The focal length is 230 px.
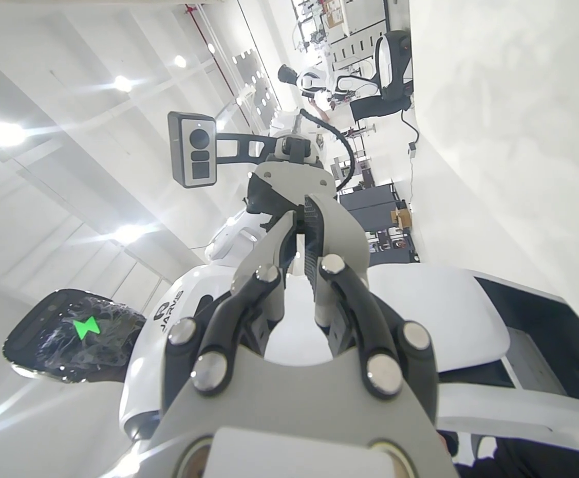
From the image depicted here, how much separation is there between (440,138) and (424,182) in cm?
307.7

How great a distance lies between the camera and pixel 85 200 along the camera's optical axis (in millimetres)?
3736

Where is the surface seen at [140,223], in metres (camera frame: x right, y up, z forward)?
(-2.766, 0.332, 4.388)

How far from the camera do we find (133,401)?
392 millimetres

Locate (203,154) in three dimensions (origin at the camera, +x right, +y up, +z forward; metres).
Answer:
(-0.088, 0.088, 0.229)

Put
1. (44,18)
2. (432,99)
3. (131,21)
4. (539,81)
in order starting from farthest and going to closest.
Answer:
(131,21) → (44,18) → (432,99) → (539,81)

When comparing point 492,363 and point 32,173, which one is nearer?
point 492,363

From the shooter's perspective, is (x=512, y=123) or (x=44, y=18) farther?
(x=44, y=18)

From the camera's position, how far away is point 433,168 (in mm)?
2469

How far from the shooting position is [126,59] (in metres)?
3.83

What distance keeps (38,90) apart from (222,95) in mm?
3603

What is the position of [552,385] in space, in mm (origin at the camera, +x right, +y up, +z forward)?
(515, -283, 464)

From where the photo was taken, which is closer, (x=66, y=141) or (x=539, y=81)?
(x=539, y=81)

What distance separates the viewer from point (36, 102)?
305.1 centimetres

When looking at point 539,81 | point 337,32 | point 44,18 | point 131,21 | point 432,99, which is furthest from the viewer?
point 131,21

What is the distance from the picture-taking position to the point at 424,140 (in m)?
2.52

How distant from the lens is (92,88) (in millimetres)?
3530

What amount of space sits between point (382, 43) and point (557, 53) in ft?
9.23

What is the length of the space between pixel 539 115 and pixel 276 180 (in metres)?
0.25

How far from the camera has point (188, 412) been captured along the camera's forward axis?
2.37 inches

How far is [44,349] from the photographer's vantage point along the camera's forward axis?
0.49 metres

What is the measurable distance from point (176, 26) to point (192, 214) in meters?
4.11

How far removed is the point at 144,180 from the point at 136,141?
27.58 inches
